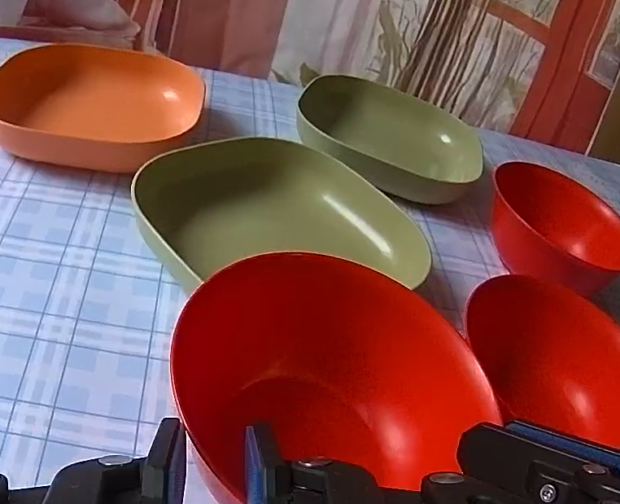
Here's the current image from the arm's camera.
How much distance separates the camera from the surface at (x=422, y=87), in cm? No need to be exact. 68 cm
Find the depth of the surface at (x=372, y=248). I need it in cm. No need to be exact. 36 cm
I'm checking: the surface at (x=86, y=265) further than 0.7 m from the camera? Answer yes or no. No
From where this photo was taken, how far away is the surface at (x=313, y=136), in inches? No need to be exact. 16 in
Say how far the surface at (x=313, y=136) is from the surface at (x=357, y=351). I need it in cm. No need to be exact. 22 cm
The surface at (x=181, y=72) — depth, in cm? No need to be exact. 44 cm
